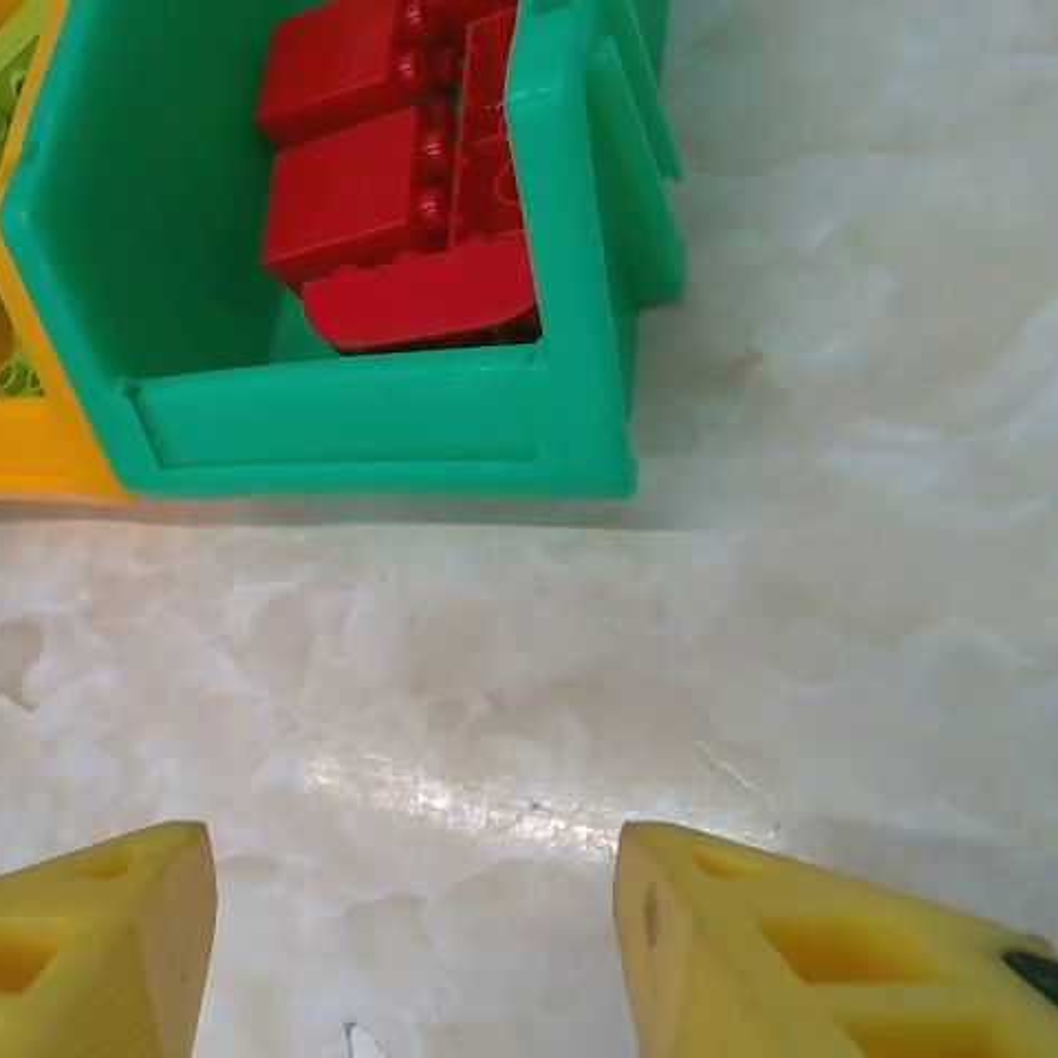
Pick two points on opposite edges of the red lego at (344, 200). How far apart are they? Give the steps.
True span ≈ 4.5 cm
Opposite edges: (267, 223), (452, 170)
Span in the image = √((452 - 267)² + (223 - 170)²) = 192 px
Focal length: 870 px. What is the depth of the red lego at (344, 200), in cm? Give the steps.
Depth = focal length · true span / span in the image = 870 · 4.5 / 192 = 20.4 cm
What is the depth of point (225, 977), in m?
0.19
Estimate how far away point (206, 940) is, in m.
0.09
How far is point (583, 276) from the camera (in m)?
0.13
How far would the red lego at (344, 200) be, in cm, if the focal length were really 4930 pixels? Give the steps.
Depth = focal length · true span / span in the image = 4930 · 4.5 / 192 = 115.5 cm
